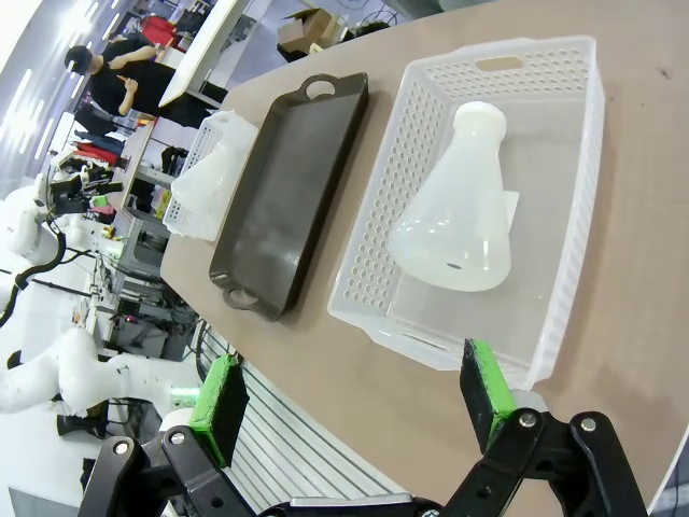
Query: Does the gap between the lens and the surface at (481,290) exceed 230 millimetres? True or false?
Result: true
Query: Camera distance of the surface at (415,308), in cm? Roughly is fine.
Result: approximately 40 centimetres
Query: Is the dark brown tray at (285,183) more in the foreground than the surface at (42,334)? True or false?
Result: true
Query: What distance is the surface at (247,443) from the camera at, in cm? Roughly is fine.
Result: approximately 78 centimetres
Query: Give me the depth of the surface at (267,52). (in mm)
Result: approximately 3528 millimetres
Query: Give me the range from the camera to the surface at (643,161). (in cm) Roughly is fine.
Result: approximately 25 centimetres
